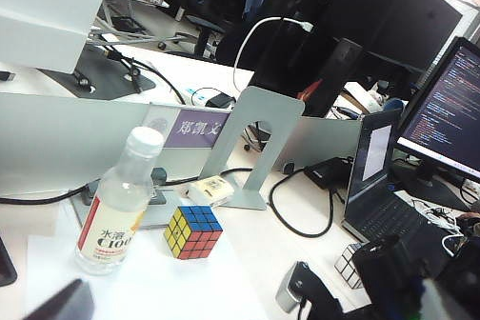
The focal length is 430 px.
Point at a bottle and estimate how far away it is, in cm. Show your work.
Pixel: (116, 207)
Opposite edges: (91, 274), (149, 128)
Apparent size = √((149 − 91)² + (274 − 128)²) = 157 px
True size ≈ 20.7 cm
Distance = focal length × true size ÷ apparent size = 430 × 20.7 ÷ 157 = 56.7 cm
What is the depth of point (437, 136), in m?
1.397
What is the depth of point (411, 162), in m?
1.782
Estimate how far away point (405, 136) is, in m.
1.349
